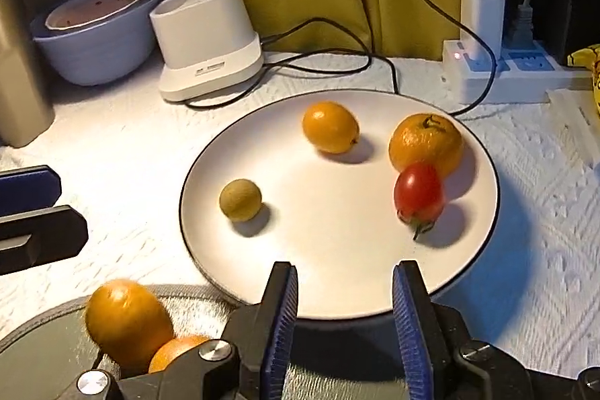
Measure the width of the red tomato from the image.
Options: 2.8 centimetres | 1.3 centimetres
2.8 centimetres
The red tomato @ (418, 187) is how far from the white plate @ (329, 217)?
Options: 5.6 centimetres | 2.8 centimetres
5.6 centimetres
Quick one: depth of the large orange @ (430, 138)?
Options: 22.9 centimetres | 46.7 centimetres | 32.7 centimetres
22.9 centimetres
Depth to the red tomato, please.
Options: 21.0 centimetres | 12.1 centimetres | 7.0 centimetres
21.0 centimetres
